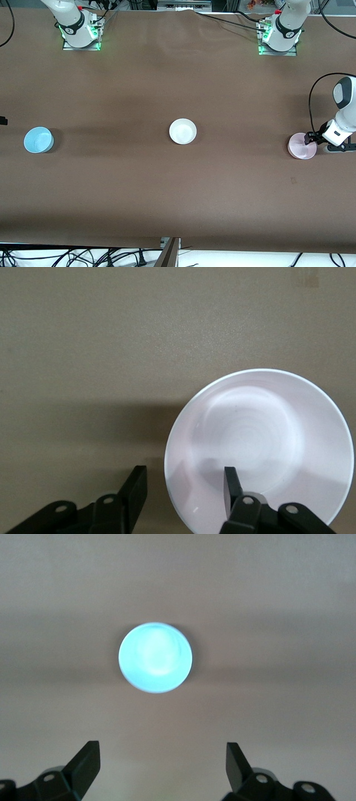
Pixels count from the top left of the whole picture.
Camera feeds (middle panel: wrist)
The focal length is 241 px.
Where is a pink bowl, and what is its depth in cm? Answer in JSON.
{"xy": [260, 436], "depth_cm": 19.1}
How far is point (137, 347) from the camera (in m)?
0.184
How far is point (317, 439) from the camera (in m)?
0.177
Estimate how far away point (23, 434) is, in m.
0.183
